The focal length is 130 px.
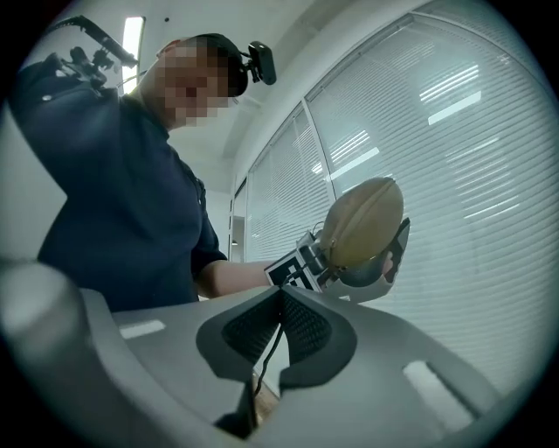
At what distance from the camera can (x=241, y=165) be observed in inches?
77.45

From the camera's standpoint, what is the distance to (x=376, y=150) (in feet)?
1.289

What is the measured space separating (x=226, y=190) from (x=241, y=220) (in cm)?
66.9

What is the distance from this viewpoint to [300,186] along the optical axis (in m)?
0.759

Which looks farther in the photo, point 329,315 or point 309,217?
point 309,217

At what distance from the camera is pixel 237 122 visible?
1867 mm

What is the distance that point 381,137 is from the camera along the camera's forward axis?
1.221 feet

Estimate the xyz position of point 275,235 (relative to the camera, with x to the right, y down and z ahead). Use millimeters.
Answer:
(-37, 106, 937)

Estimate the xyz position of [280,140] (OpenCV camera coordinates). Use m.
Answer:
(0.001, -0.717, 1.066)

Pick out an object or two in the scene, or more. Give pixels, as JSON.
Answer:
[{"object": "thin black zipper cord", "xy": [265, 366]}, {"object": "case", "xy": [362, 223]}]

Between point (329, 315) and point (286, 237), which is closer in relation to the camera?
point (329, 315)

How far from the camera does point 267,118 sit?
134.4 cm

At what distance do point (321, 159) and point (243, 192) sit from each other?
5.700 ft

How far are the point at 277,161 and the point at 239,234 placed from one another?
1.585 meters

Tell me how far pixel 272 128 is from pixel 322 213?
1.128 meters

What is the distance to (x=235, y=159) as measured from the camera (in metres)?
2.527

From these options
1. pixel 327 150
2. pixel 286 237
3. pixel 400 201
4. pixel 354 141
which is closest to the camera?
pixel 400 201

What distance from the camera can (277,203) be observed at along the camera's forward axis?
97.5cm
